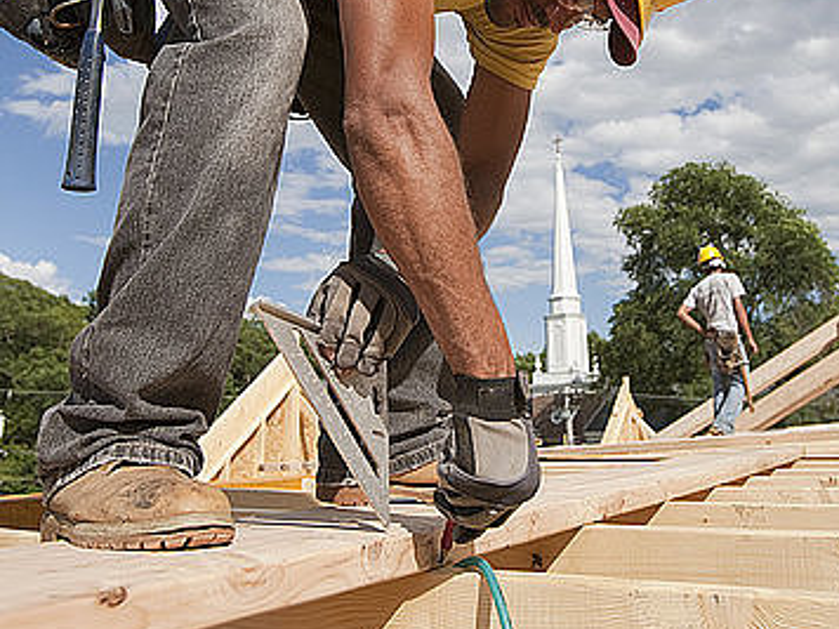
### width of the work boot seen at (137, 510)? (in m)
Somewhere near 0.09 metres.

